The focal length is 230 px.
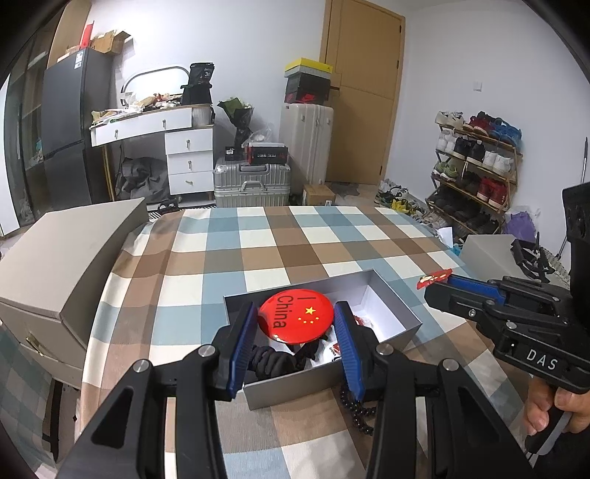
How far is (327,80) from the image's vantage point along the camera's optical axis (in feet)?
4.315

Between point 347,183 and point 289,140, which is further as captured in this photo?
point 347,183

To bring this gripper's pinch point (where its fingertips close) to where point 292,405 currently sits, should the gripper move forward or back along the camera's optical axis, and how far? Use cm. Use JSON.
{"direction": "forward", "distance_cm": 5.1}

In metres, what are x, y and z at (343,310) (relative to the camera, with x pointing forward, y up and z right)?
(0.108, -0.029, 0.024)

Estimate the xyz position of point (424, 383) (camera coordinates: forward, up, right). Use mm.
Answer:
(61, -47, 46)

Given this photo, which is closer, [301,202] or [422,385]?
[422,385]

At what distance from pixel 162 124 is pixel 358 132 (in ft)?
5.724

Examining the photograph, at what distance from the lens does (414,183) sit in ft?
6.210

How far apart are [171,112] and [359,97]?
166.4 centimetres

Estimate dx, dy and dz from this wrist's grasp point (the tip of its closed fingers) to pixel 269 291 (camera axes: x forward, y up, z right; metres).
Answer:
(0.097, -0.005, -0.026)

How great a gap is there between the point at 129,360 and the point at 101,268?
178 mm

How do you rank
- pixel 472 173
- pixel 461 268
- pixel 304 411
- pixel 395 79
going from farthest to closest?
pixel 395 79, pixel 472 173, pixel 461 268, pixel 304 411

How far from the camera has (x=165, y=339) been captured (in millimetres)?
221

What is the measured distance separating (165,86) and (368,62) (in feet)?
6.066

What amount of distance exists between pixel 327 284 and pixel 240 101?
167.8 cm

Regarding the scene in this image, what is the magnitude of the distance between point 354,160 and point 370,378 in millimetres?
2364

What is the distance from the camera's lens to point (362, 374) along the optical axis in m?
0.068

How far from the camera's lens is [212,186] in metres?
1.510

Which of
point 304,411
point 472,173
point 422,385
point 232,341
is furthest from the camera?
point 472,173

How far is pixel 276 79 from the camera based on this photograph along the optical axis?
1.488 metres

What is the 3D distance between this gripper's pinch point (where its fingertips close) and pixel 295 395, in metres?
0.109

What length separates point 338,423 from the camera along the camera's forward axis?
168 mm

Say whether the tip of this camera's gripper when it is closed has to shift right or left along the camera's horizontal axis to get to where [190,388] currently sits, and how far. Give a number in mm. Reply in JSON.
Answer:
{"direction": "left", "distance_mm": 33}

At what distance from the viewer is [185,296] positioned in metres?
0.282

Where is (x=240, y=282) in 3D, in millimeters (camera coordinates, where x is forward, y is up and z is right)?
(321, -45, -80)

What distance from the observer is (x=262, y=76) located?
144.5 centimetres

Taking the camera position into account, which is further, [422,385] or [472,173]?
[472,173]
